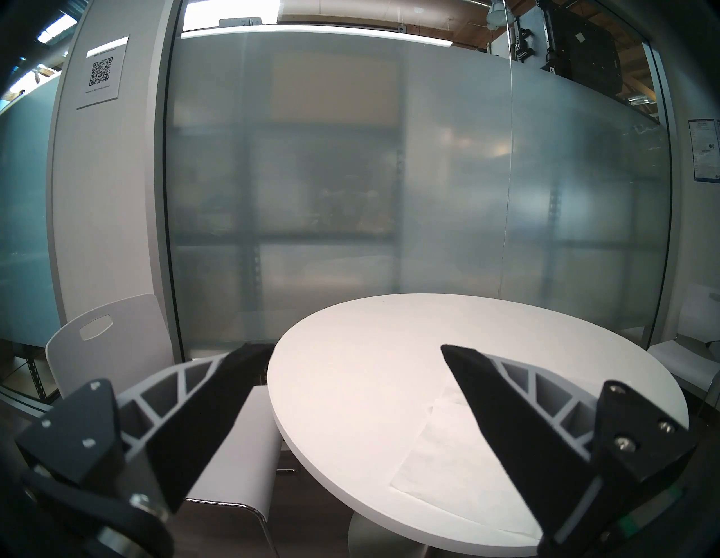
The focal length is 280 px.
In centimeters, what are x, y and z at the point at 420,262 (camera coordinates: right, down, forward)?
(25.8, -5.9, 112.4)

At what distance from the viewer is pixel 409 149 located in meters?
1.022

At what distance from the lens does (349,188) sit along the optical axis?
3.387 ft

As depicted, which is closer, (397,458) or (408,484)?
(408,484)

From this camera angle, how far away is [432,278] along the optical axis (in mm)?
1144

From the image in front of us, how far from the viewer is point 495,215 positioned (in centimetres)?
110.4

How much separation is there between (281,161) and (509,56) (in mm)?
1521

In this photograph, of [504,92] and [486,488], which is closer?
[486,488]

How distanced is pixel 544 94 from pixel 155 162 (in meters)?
1.570

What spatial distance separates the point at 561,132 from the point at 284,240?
50.65 inches

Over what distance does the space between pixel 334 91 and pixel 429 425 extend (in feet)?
3.545

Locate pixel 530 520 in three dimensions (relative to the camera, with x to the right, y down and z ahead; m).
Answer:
(0.173, 0.244, 0.213)

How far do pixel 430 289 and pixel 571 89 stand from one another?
45.12 inches

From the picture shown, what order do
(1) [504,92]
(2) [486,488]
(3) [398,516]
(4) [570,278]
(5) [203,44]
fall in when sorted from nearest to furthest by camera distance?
1. (3) [398,516]
2. (2) [486,488]
3. (5) [203,44]
4. (1) [504,92]
5. (4) [570,278]

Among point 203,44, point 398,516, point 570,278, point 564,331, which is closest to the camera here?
point 398,516

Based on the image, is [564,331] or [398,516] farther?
[564,331]

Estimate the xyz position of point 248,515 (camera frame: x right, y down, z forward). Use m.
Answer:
(-0.236, 0.513, 0.497)

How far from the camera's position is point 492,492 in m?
0.257

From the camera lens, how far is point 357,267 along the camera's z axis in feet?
3.624

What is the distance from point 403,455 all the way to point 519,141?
1.237m

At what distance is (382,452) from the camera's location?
32.2 centimetres

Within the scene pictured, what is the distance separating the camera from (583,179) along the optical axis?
111.7 cm

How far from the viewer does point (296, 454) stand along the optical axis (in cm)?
32.8
